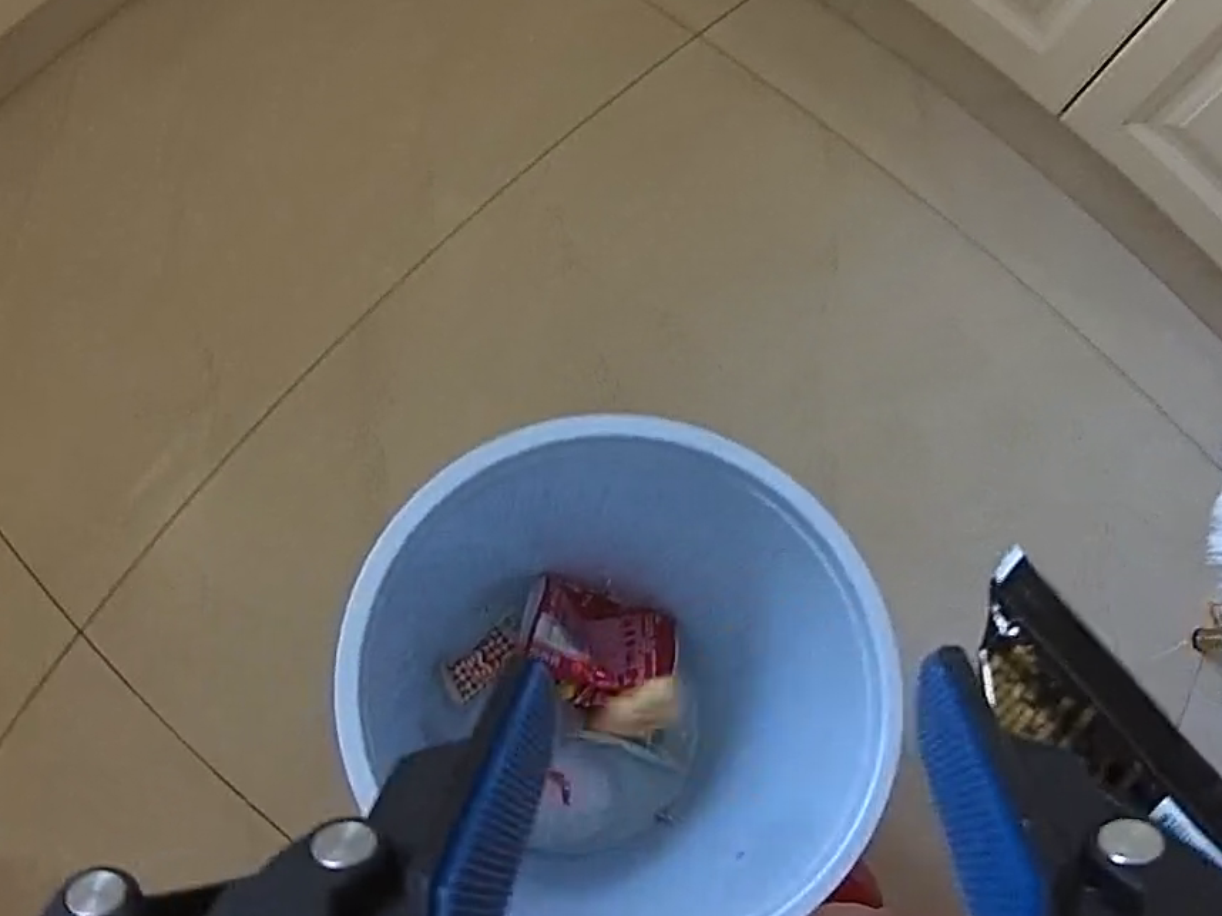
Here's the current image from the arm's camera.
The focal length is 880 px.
Identify the one closer to the camera: the light blue bin at <664, 512> or the red wrapper at <600, 647>. The light blue bin.
Let's figure out how wide the red wrapper at <600, 647> is. (in mm) 100mm.
What's the as-the-crow-flies distance from the red wrapper at <600, 647> to the light blue bin at <664, 512> in mm? 143mm.
